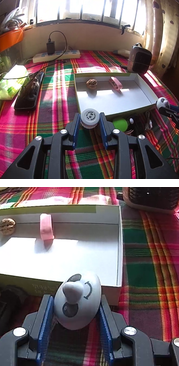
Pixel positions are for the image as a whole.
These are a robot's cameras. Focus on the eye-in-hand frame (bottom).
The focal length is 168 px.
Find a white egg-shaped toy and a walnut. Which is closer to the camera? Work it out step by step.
White egg-shaped toy: pixel (77, 301), depth: about 10.3 cm
Walnut: pixel (6, 226), depth: about 26.8 cm
Comparison: 10.3 < 26.8
Answer: white egg-shaped toy
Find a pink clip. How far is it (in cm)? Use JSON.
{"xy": [45, 226], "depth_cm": 24.3}
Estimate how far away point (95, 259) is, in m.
0.21
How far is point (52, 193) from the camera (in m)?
0.37
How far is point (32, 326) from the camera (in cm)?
8.5
